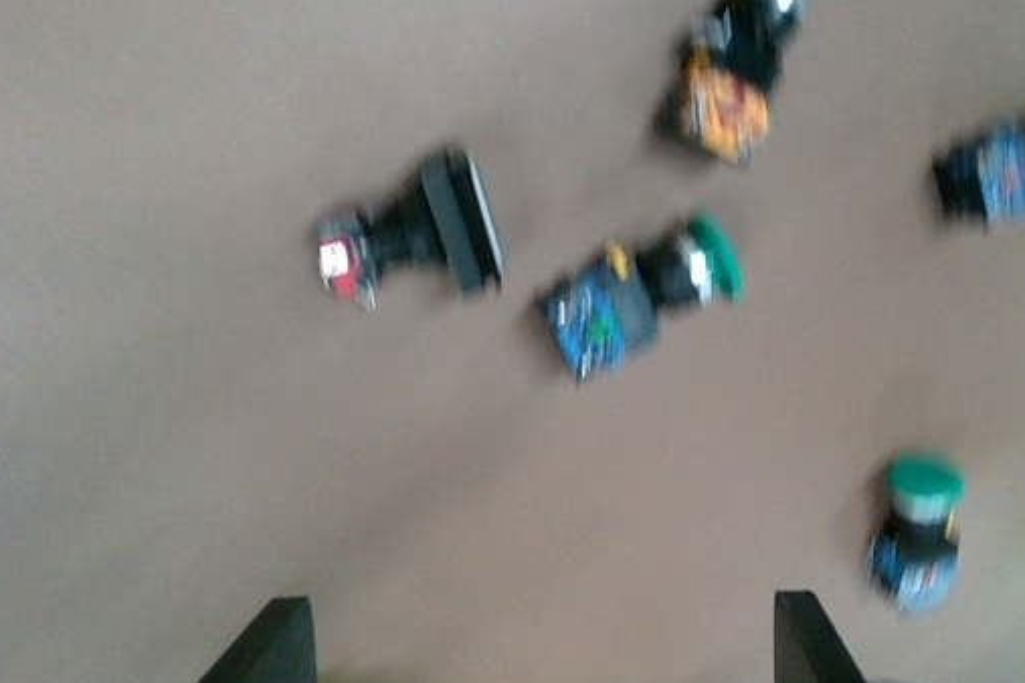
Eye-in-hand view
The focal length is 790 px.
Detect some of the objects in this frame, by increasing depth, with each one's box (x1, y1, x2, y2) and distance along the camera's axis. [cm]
1. small robot with green wheel: [536, 214, 742, 382]; 30.3 cm
2. small robot with green wheel: [867, 453, 964, 612]; 40.5 cm

